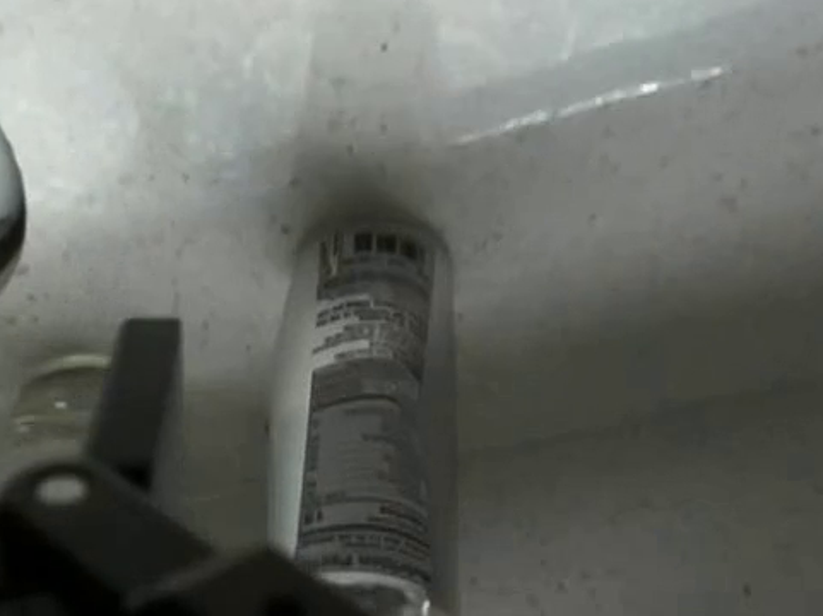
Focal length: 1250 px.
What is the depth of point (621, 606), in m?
0.446
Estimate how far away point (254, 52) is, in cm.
39.7
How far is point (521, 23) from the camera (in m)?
0.382
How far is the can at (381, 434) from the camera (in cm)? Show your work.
Actual size: about 5.7 cm
Edge pixels: (269, 437), (453, 433)
Size in pixels = sqrt((453 - 269)^2 + (437 - 433)^2) = 184 px
Distance from the camera = focal length * actual size / size in pixels = 1250 * 5.7 / 184 = 38.7 cm
